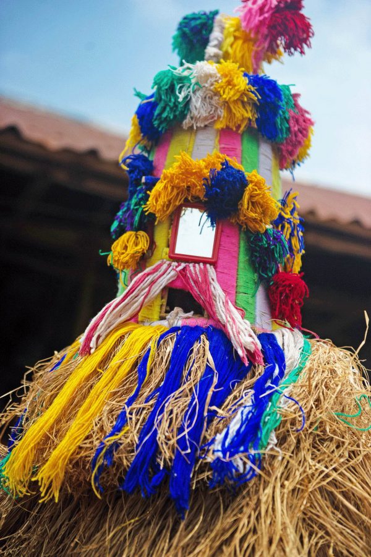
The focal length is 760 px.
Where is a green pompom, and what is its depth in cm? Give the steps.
Position in the image: (170, 97)
Opposite edges: (165, 130), (174, 67)
Size in pixels = √((174 - 165)² + (130 - 67)²) = 64 px
Actual size ≈ 10.4 cm
Distance from the camera = focal length · actual size / size in pixels = 760 · 10.4 / 64 = 123.5 cm
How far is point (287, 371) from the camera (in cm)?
111.7
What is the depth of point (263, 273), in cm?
120.9
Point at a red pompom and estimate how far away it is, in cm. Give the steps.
Position in the image: (287, 297)
Opposite edges: (287, 272), (292, 326)
Size in pixels = √((292 - 287)² + (326 - 272)²) = 54 px
Actual size ≈ 8.7 cm
Distance from the camera = focal length · actual size / size in pixels = 760 · 8.7 / 54 = 122.4 cm
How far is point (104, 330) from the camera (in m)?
1.173
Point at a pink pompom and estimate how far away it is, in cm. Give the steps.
Position in the image: (295, 133)
Opposite edges: (285, 167), (299, 94)
Size in pixels = √((299 - 285)² + (167 - 94)²) = 74 px
Actual size ≈ 12.7 cm
Distance from the camera = focal length · actual size / size in pixels = 760 · 12.7 / 74 = 130.4 cm
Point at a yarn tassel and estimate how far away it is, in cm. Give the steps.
Position in the image: (203, 412)
Opposite edges: (177, 509), (227, 338)
Size in pixels = √((227 - 177)² + (509 - 338)²) = 178 px
Actual size ≈ 24.6 cm
Distance from the camera = focal length · actual size / size in pixels = 760 · 24.6 / 178 = 105.0 cm
